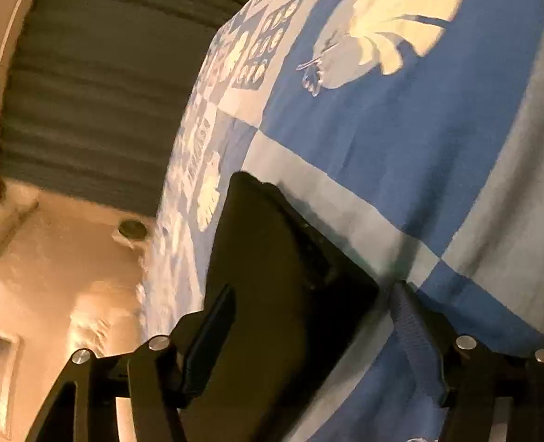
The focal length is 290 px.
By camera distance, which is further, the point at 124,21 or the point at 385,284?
the point at 124,21

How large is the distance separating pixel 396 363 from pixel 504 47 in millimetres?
132

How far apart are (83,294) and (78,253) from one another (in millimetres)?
535

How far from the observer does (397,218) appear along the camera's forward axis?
0.360 ft

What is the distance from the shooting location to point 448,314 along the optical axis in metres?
0.09

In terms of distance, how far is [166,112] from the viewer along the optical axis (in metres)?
2.41

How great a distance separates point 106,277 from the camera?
1982 millimetres

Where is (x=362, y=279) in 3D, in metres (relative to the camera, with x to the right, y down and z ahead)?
(0.039, 0.025, 0.118)

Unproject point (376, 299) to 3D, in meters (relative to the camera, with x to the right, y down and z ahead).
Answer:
(0.044, 0.034, 0.115)

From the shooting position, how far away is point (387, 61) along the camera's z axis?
0.13 m

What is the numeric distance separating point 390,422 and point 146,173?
2.89m

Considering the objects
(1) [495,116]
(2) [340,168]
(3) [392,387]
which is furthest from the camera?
(2) [340,168]

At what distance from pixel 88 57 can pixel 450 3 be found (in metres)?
2.88

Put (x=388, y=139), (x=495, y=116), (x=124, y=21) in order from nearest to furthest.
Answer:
(x=495, y=116)
(x=388, y=139)
(x=124, y=21)

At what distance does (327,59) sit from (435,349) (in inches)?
7.48

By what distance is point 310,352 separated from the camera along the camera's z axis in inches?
5.12

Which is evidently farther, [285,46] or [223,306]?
[285,46]

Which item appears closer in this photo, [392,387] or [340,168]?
[392,387]

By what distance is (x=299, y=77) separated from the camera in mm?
215

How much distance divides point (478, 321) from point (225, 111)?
17.01 inches

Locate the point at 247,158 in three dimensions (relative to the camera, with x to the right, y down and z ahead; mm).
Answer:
(-25, -61, 278)

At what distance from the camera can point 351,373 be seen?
0.381ft

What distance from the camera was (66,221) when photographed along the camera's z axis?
2504 mm
